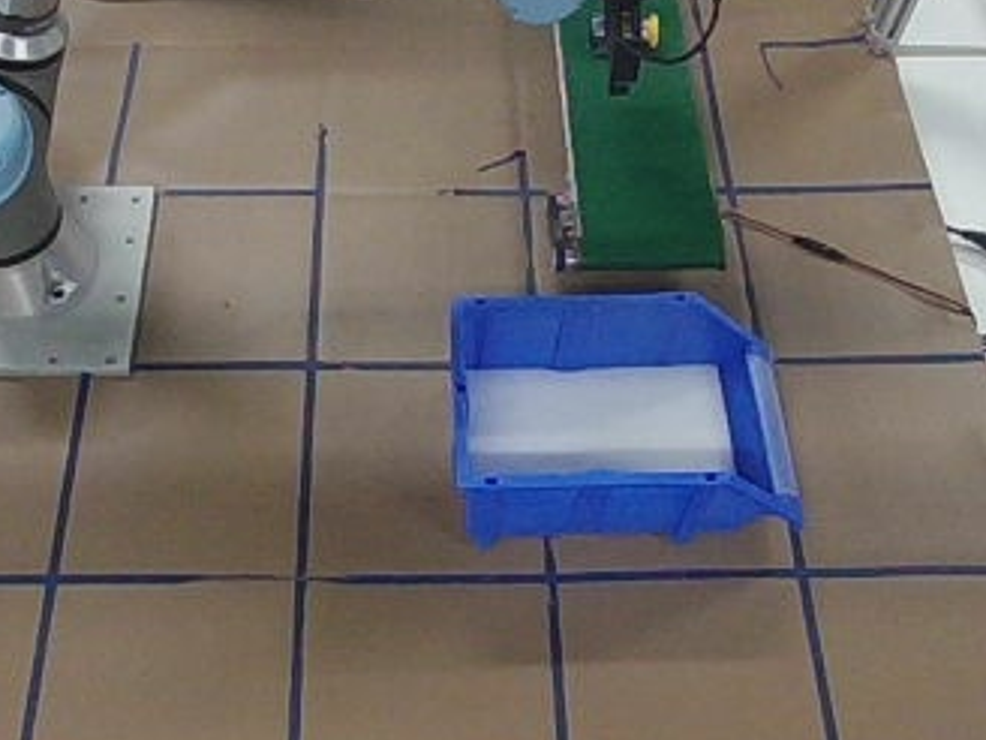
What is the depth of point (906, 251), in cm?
125.1
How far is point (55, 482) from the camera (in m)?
1.116
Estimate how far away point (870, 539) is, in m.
1.077
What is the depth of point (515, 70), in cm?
139.5
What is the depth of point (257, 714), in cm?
100.0
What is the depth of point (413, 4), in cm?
145.7
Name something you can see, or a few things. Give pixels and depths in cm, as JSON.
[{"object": "red black wire pair", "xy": [825, 254], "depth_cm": 124.7}, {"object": "white foam pad right bin", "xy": [524, 419], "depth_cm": 111.4}]
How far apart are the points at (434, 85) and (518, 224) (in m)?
0.241
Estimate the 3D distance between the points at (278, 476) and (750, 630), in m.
0.478
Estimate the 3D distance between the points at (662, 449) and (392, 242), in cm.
39.4
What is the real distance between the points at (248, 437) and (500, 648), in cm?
33.7
